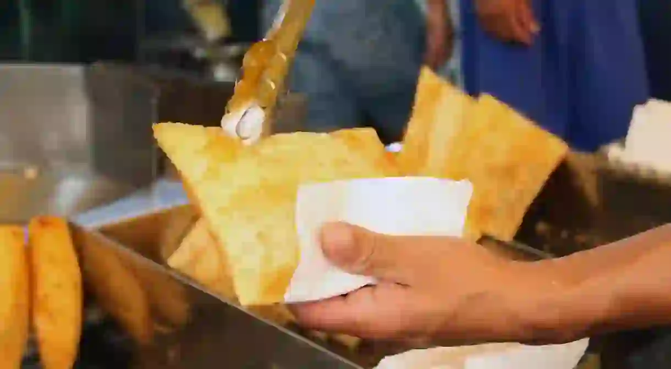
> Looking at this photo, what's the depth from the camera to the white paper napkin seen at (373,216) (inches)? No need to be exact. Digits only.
27
